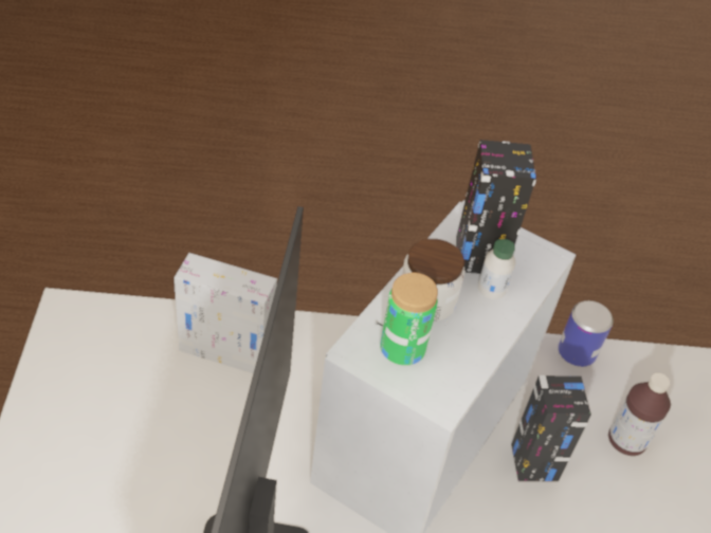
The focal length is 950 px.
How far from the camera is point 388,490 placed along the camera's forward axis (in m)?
1.421

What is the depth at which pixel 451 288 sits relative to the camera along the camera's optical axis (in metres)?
1.317

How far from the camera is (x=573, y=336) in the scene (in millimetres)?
1722

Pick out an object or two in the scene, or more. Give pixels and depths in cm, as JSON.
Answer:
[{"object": "can", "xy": [585, 333], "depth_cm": 169.8}, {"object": "bottle", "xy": [497, 270], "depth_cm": 136.6}, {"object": "box", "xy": [222, 311], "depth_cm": 158.5}]

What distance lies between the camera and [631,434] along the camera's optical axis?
160.6 centimetres

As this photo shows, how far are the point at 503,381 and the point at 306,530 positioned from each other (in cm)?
46.0

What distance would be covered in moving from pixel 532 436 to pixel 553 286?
0.822ft

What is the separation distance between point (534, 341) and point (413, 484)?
393 millimetres

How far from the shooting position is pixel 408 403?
126.7cm

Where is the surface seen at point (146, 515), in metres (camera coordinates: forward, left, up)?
(1.481, 0.327, -0.390)

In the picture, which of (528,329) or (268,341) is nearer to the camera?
(268,341)

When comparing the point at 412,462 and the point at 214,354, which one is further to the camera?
the point at 214,354

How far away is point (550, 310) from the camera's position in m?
1.571

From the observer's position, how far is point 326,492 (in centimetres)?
153.6

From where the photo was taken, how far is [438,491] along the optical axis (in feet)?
5.067

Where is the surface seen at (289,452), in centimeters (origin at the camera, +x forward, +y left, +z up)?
(158.4, 11.1, -31.0)

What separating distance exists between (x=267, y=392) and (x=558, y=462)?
0.600m

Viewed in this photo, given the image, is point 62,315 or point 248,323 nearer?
point 248,323
